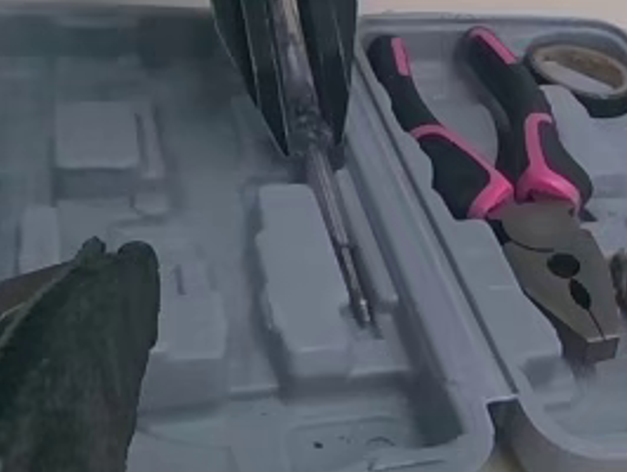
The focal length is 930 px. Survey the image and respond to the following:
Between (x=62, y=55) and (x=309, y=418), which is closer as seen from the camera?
(x=309, y=418)

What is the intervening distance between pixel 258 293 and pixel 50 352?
0.513 ft

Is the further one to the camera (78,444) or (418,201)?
(418,201)

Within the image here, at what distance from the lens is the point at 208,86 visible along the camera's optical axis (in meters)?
0.302

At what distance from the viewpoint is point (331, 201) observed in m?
0.256

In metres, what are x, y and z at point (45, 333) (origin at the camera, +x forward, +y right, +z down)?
(0.075, -0.020, 0.007)

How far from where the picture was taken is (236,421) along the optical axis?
20.6 cm

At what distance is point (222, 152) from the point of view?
0.903ft

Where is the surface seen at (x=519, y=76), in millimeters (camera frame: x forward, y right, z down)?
(307, 70, -54)

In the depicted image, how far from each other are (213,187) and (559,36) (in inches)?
6.35

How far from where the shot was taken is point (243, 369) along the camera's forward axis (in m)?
0.215

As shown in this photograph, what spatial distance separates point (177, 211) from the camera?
25.4cm

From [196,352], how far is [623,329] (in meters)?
0.111

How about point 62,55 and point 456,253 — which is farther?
point 62,55

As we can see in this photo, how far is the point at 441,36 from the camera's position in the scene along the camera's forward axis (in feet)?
1.108

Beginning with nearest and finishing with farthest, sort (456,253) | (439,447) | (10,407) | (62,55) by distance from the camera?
(10,407)
(439,447)
(456,253)
(62,55)

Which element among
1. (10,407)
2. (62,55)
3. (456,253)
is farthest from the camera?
(62,55)

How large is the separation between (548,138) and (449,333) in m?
0.093

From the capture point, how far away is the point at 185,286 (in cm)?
23.1

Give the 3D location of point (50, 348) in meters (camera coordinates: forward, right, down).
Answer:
(0.075, -0.020, 0.008)

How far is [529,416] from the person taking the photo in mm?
207

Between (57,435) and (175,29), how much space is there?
25.5cm

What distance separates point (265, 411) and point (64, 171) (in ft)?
0.309
